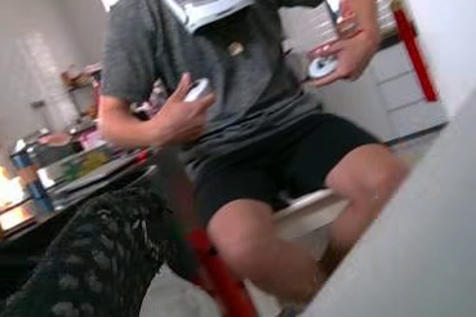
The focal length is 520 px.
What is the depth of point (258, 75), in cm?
108.1
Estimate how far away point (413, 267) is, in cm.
8.3
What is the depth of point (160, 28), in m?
1.048
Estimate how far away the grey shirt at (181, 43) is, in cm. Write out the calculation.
Physical size ≈ 36.6 cm
Opposite edges: (108, 33), (284, 59)
Size in the image = √((284 - 108)² + (59 - 33)²) = 178 px
Depth = focal length × physical size / size in the image = 520 × 36.6 / 178 = 106.9 cm
